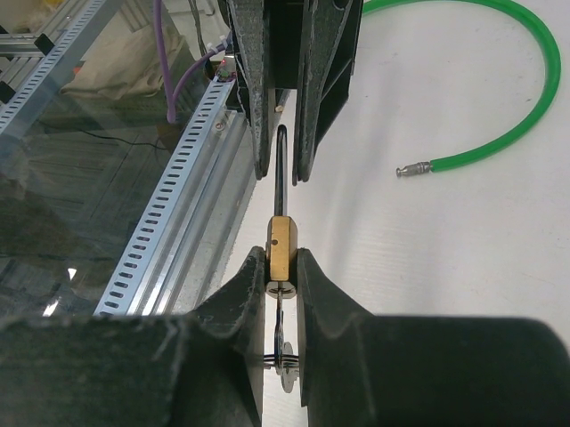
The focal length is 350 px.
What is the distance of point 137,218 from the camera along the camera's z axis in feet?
1.375

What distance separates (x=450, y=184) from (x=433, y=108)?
0.102 meters

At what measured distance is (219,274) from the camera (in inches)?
13.78

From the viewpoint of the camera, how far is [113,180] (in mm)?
501

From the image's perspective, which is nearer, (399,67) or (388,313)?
(388,313)

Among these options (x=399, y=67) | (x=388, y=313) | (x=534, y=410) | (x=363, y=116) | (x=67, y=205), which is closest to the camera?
(x=534, y=410)

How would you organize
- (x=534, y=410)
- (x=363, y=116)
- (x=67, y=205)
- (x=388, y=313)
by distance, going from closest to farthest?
(x=534, y=410) < (x=388, y=313) < (x=363, y=116) < (x=67, y=205)

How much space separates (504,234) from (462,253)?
42 millimetres

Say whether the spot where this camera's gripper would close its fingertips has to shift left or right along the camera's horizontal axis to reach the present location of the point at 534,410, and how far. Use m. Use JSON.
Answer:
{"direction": "right", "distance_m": 0.023}

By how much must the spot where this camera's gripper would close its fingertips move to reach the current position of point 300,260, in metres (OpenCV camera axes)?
(0.007, -0.001, -0.022)

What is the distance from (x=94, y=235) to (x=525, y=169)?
18.96 inches

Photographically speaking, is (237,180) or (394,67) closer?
(237,180)

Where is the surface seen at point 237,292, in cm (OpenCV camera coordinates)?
(-1.4, 2.1, 9.6)

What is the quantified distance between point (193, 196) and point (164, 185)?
0.046 metres

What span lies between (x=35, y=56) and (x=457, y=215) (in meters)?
0.770

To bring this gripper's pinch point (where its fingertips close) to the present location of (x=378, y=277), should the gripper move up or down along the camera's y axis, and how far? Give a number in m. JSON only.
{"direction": "down", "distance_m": 0.038}

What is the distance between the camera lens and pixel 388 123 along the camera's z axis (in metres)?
0.394

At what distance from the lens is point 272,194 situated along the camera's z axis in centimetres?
37.9

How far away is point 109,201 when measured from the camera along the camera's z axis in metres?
0.458

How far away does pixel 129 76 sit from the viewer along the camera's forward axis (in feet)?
2.703

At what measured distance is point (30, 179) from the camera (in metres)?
0.511

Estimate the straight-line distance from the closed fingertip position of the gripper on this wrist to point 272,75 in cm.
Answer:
9.1

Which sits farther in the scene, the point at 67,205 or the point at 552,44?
the point at 67,205

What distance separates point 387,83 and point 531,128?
0.534ft

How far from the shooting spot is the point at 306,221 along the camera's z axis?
14.01 inches

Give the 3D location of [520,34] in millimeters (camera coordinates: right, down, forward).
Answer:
(284, -220, 416)

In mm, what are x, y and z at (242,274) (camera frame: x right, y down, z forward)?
(-14, 19, 111)
